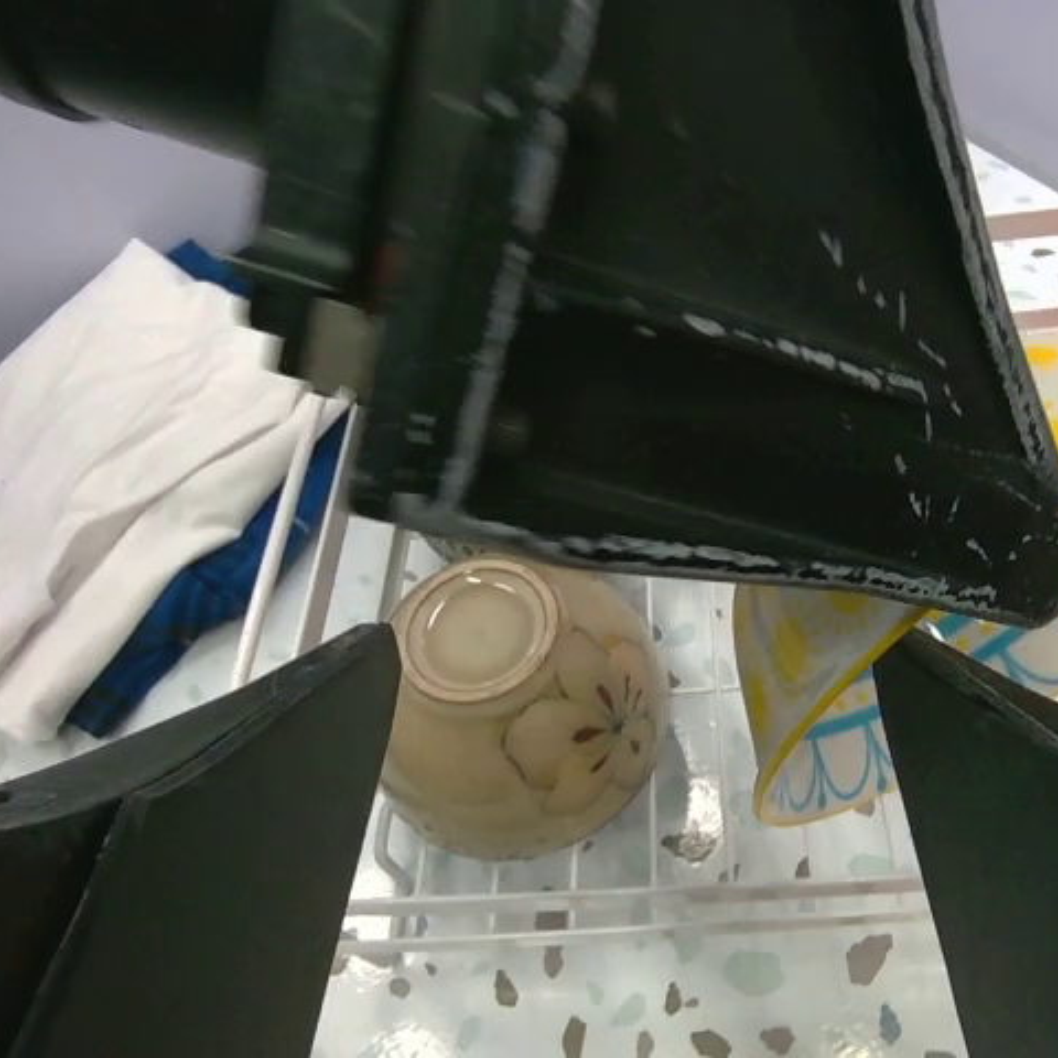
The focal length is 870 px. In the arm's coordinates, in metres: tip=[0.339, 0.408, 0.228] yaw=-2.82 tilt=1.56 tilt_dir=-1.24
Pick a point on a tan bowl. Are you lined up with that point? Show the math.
Tan bowl: at (512, 706)
Going straight down, the gripper lands at: (707, 955)
Error right in the image ≈ -0.050 m
Error up in the image ≈ 0.046 m
Image right, in the arm's axes = (cos(yaw), sin(yaw)) = (cos(-2.82), sin(-2.82)) = (-0.949, -0.316)
Image up, in the arm's axes = (-sin(yaw), cos(yaw)) = (0.316, -0.949)
Move = error right × image right + error up × image up = -0.050 × (-0.949, -0.316) + 0.046 × (0.316, -0.949) = (0.062, -0.028) m
New position = tip + move = (0.339, 0.408) + (0.062, -0.028) = (0.401, 0.380) m
Distance to move = √(0.062² + (-0.028)²) = 0.068 m
Lined up (within 0.02 m)? 0.068 ≥ 0.02, so no
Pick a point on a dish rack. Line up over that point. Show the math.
Dish rack: at (578, 898)
Going straight down, the gripper lands at: (707, 955)
Error right in the image ≈ -0.046 m
Error up in the image ≈ 0.020 m
Image right, in the arm's axes = (cos(yaw), sin(yaw)) = (cos(-2.82), sin(-2.82)) = (-0.949, -0.316)
Image up, in the arm's axes = (-sin(yaw), cos(yaw)) = (0.316, -0.949)
Move = error right × image right + error up × image up = -0.046 × (-0.949, -0.316) + 0.020 × (0.316, -0.949) = (0.050, -0.004) m
New position = tip + move = (0.339, 0.408) + (0.050, -0.004) = (0.389, 0.404) m
Distance to move = √(0.050² + (-0.004)²) = 0.050 m
Already lined up (within 0.02 m)? 0.050 ≥ 0.02, so no
